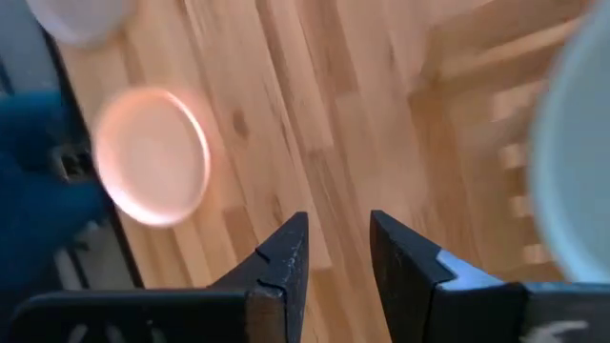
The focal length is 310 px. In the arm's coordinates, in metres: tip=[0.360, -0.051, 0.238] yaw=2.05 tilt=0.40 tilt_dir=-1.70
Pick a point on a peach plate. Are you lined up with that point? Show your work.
Peach plate: pixel (152, 156)
Where the gripper would land: (394, 160)
Error right in the image ≈ -0.327 m
Error up in the image ≈ -0.006 m
Image right, in the arm's axes = (cos(yaw), sin(yaw)) = (cos(2.05), sin(2.05)) = (-0.461, 0.887)
Image up, in the arm's axes = (-sin(yaw), cos(yaw)) = (-0.887, -0.461)
Move = error right * image right + error up * image up = -0.327 * (-0.461, 0.887) + (-0.006) * (-0.887, -0.461) = (0.156, -0.287) m
New position = tip + move = (0.360, -0.051) + (0.156, -0.287) = (0.516, -0.338) m
Distance to move = sqrt(0.156^2 + (-0.287)^2) = 0.327 m
Lined up (within 0.02 m)? 0.327 >= 0.02, so no
